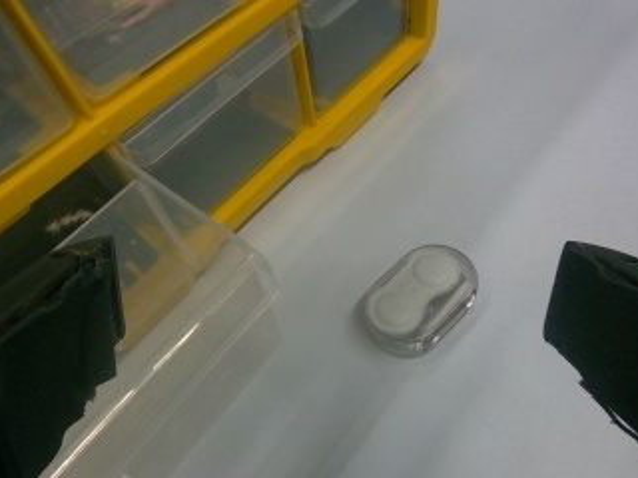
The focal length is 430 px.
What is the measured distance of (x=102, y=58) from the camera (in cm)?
16.6

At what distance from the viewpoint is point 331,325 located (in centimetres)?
23.8

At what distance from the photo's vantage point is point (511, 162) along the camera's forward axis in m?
0.288

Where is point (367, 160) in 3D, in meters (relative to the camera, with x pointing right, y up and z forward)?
(0.033, 0.055, 0.304)

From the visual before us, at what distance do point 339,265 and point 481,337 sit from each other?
85 millimetres

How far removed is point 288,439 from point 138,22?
19.7 cm

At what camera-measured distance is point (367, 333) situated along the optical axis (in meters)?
0.233

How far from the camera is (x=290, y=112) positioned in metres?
0.274

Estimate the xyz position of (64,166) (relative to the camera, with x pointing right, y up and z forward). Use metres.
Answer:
(-0.102, 0.029, 0.167)

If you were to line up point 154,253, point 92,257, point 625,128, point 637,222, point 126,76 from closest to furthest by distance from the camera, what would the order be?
point 92,257, point 126,76, point 154,253, point 637,222, point 625,128

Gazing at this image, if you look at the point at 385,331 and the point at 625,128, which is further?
the point at 625,128

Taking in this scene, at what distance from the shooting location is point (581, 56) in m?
0.337

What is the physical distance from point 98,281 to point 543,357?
8.31 inches

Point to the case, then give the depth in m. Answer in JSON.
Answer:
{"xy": [417, 299], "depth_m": 0.220}

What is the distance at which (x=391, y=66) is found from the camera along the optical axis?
32.1cm

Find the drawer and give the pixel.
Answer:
(192, 299)

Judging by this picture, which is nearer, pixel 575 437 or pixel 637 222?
pixel 575 437

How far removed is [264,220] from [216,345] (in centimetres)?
15.4

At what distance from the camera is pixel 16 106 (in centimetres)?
15.0
